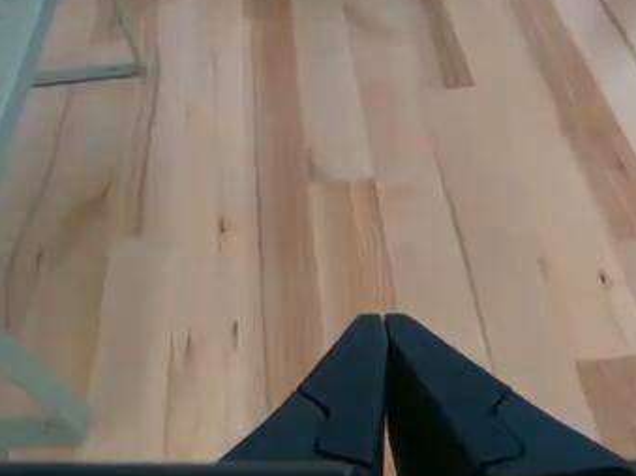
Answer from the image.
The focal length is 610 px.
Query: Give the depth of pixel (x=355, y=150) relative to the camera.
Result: 17.5in from the camera.
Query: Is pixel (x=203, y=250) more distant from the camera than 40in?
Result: nope
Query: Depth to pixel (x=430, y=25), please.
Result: Close to 20.9in.
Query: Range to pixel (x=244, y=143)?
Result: It's about 18.1in away.
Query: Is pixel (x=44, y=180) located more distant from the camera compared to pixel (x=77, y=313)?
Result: yep
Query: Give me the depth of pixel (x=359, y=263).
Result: Looks like 15.2in.
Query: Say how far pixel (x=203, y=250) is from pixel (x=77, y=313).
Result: Around 3.4in.
